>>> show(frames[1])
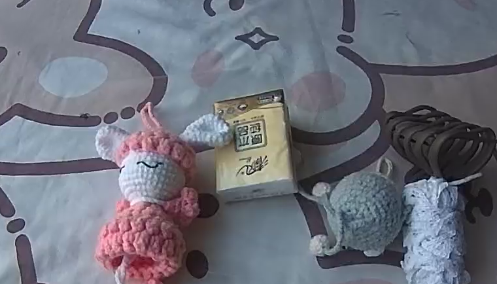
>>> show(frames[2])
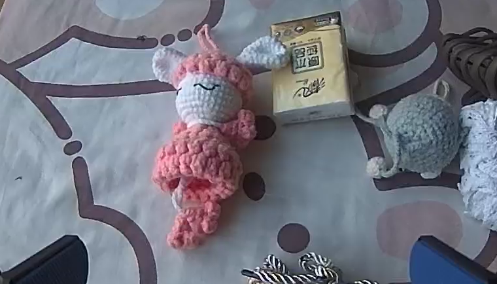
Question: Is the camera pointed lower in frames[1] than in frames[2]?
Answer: no

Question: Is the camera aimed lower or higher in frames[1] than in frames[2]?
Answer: higher

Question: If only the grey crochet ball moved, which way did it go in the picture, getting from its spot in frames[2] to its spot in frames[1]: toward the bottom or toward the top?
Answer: toward the bottom

